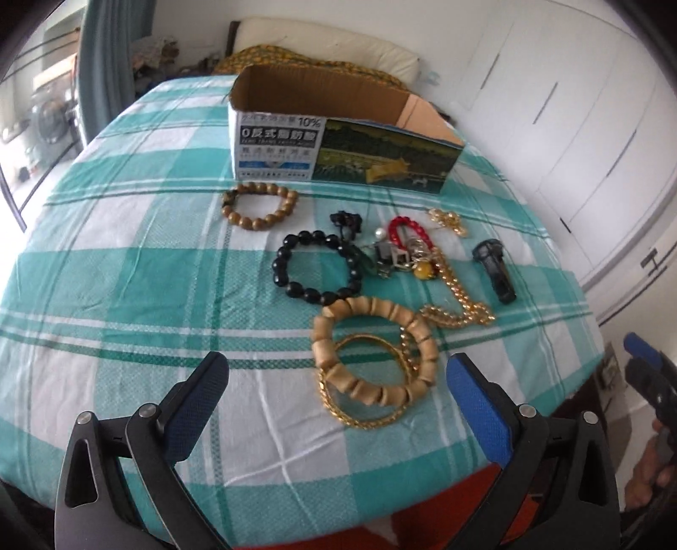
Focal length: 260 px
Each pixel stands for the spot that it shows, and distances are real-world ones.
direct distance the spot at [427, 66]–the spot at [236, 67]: 185.5 centimeters
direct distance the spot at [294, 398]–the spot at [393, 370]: 7.2 centimeters
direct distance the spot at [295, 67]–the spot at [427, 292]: 37.1 centimeters
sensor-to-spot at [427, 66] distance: 186.9 centimeters
